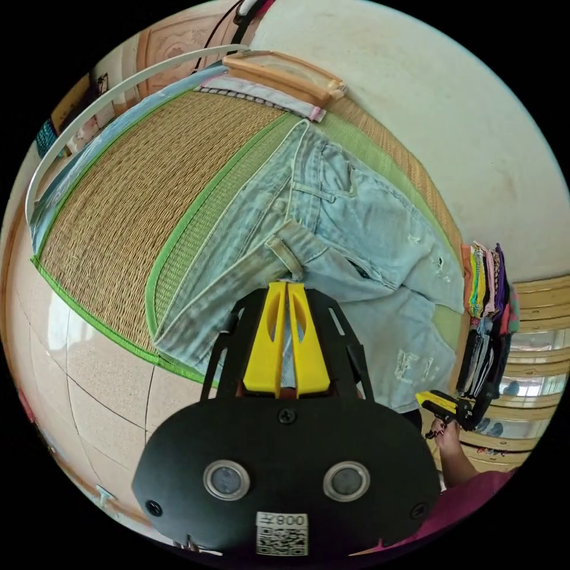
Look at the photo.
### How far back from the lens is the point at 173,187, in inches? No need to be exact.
~8 in.

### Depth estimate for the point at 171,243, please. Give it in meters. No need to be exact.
~0.20 m.

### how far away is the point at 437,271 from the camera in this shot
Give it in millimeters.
~484 mm.

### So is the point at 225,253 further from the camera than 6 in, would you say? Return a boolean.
True

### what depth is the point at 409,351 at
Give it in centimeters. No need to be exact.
~37 cm.

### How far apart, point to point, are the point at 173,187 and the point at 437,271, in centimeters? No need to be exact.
~81 cm.

